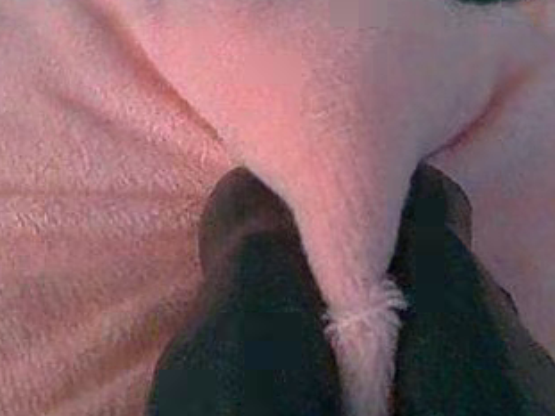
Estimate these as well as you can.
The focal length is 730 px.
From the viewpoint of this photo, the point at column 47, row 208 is 10.8 cm away.
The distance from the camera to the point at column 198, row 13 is 10.7 cm.
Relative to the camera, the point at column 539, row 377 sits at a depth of 6.4 cm.
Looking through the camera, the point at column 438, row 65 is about 9.4 cm away.
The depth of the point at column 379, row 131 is 7.8 cm.
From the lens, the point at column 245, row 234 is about 7.5 cm away.
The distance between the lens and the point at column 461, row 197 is 8.4 cm.
